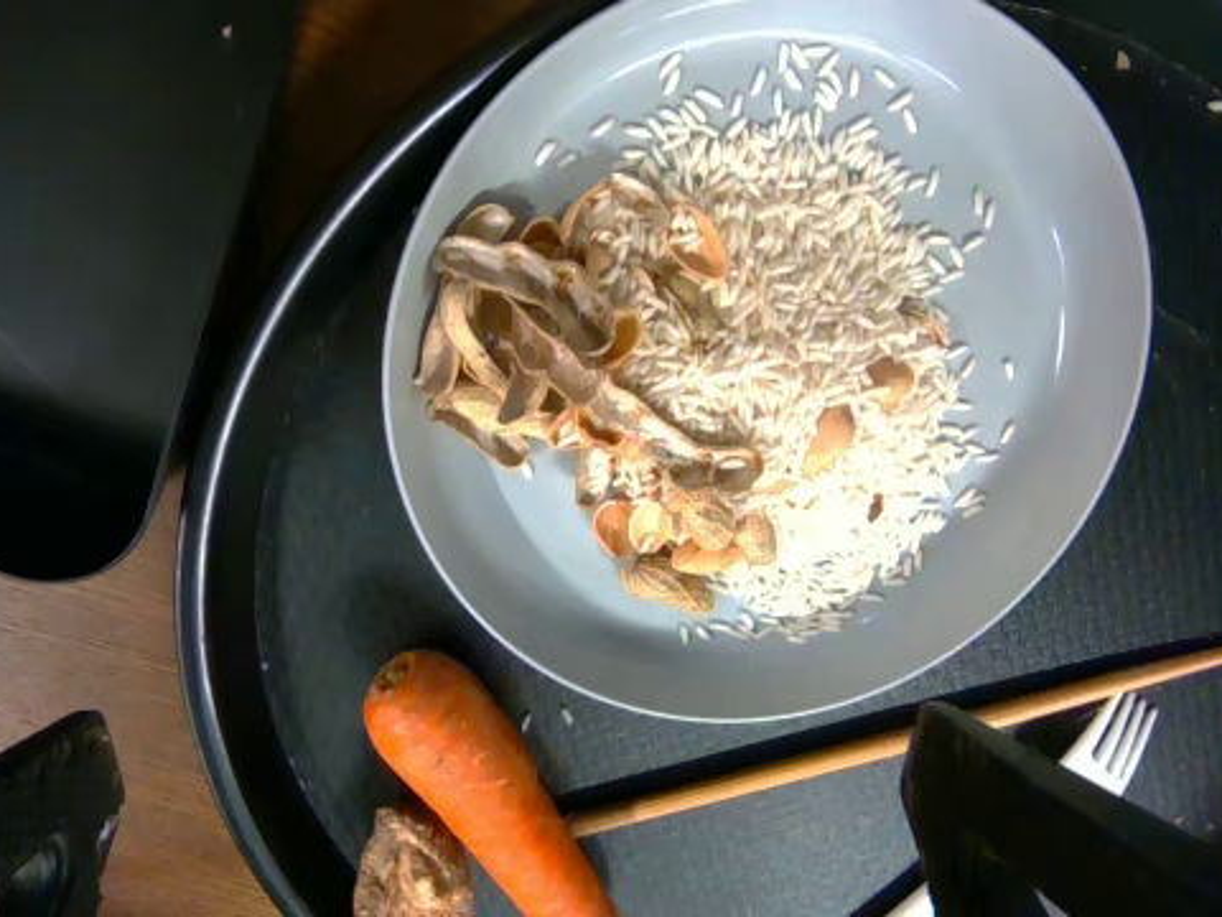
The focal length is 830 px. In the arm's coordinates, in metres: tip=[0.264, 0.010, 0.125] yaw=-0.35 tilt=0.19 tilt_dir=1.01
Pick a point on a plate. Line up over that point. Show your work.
Plate: at (1027, 233)
Where the gripper would land: (497, 463)
Error right in the picture ~ 0.133 m
Error up in the picture ~ 0.059 m
Picture right, in the arm's axes = (cos(yaw), sin(yaw)) = (cos(-0.35), sin(-0.35)) = (0.939, -0.343)
Picture up, in the arm's axes = (-sin(yaw), cos(yaw)) = (0.343, 0.939)
Move = error right * picture right + error up * picture up = 0.133 * (0.939, -0.343) + 0.059 * (0.343, 0.939) = (0.145, 0.010) m
Target = tip + move = (0.264, 0.010) + (0.145, 0.010) = (0.409, 0.020) m
Length of the move = sqrt(0.145**2 + 0.010**2) = 0.145 m
Already lined up (within 0.02 m)? 0.145 >= 0.02, so no
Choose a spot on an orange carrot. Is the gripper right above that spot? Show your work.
Orange carrot: at (479, 796)
Where the gripper would land: (497, 463)
Error right in the picture ~ -0.005 m
Error up in the picture ~ -0.088 m
Picture right, in the arm's axes = (cos(yaw), sin(yaw)) = (cos(-0.35), sin(-0.35)) = (0.939, -0.343)
Picture up, in the arm's axes = (-sin(yaw), cos(yaw)) = (0.343, 0.939)
Move = error right * picture right + error up * picture up = -0.005 * (0.939, -0.343) + (-0.088) * (0.343, 0.939) = (-0.035, -0.081) m
Target = tip + move = (0.264, 0.010) + (-0.035, -0.081) = (0.229, -0.071) m
Length of the move = sqrt((-0.035)**2 + (-0.081)**2) = 0.088 m
Lined up (within 0.02 m)? 0.088 >= 0.02, so no
